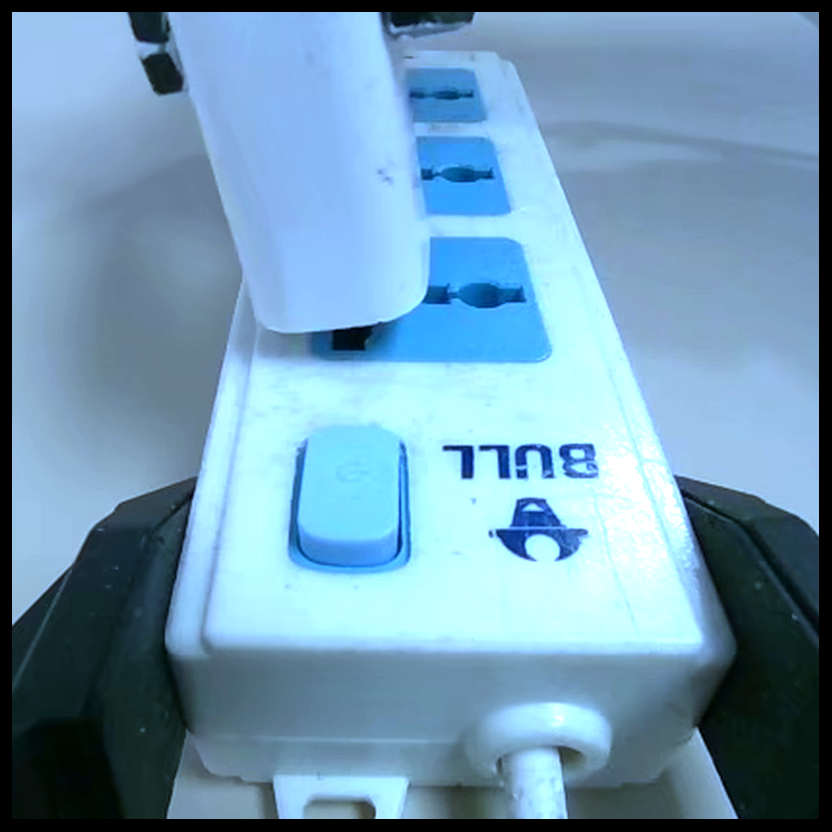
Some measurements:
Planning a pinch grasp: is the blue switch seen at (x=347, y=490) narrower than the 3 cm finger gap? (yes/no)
Yes.
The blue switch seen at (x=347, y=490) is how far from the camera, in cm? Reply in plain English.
Maybe 8 cm.
